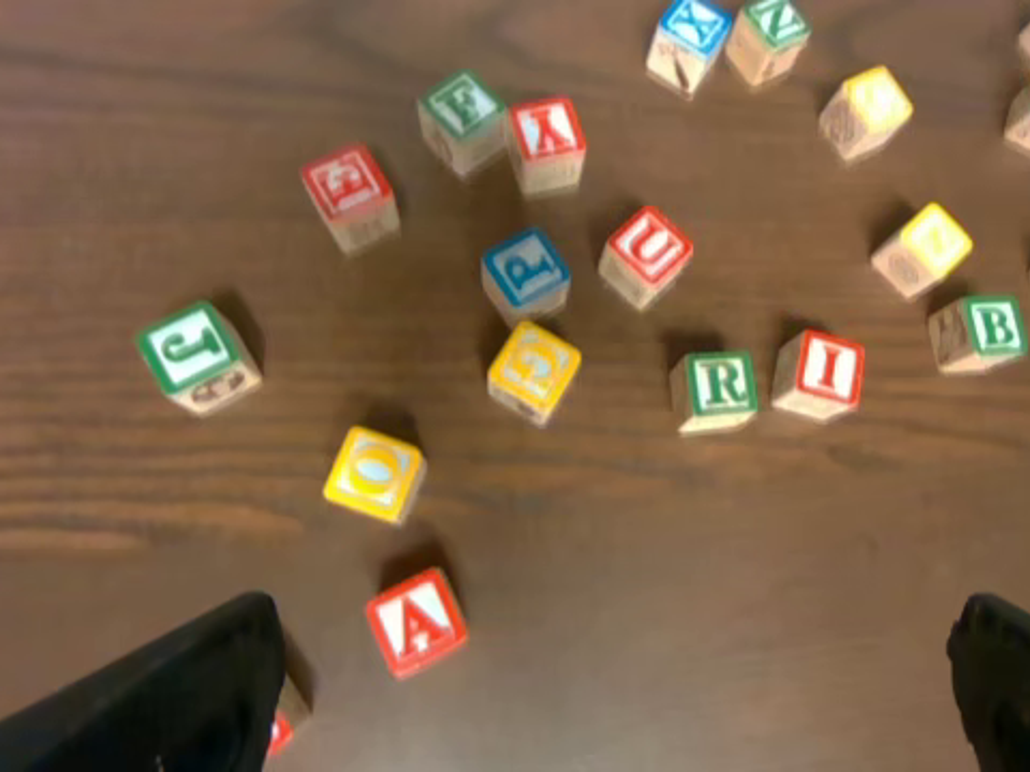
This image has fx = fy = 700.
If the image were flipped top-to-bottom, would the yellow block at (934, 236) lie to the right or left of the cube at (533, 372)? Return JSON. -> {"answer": "right"}
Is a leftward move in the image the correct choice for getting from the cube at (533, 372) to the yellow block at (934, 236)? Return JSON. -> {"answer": "no"}
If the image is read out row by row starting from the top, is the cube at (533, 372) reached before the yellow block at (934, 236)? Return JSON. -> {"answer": "no"}
